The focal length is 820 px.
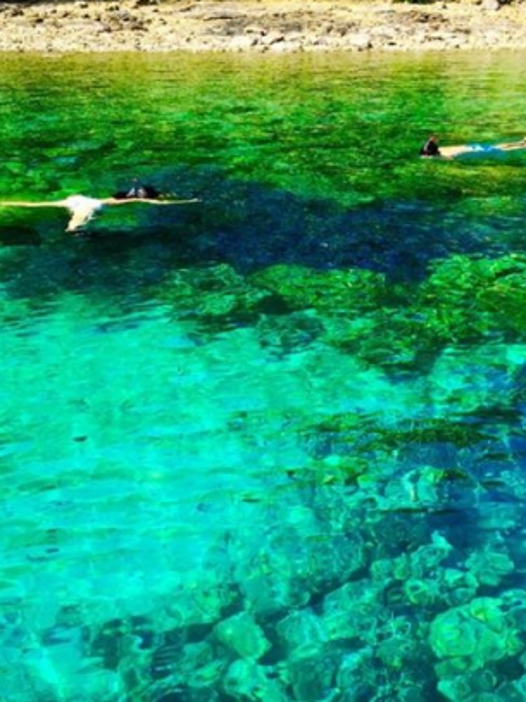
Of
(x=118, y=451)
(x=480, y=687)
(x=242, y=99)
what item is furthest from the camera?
(x=242, y=99)

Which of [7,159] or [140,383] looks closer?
[140,383]

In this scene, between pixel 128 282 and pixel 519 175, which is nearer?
pixel 128 282

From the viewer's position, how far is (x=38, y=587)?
4630 millimetres

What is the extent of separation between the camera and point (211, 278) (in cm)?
932

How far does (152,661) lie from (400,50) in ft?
97.3

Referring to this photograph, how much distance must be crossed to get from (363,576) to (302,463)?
4.44 ft

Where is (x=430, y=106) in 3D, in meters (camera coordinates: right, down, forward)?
(3.97, -5.79, 19.58)

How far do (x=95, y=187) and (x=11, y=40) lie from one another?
68.5 ft

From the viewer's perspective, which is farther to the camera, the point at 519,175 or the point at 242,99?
the point at 242,99

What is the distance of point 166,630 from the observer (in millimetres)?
4256

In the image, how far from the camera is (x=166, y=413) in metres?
6.54

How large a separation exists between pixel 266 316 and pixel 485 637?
474cm

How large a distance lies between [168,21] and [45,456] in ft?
98.9

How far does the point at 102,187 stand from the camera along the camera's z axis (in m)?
13.2

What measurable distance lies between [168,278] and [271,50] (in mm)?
23091

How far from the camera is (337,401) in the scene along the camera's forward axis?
264 inches

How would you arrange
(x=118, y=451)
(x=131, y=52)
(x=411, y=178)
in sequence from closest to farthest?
(x=118, y=451) → (x=411, y=178) → (x=131, y=52)

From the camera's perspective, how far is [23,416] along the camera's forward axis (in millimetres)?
6500

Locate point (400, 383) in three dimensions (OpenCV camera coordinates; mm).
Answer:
(1180, 282, 6929)

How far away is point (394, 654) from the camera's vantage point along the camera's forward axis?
4007 mm

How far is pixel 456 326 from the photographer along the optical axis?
7.97 meters

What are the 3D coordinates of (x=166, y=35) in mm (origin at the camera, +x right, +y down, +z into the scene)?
(-3604, -11803, 31459)
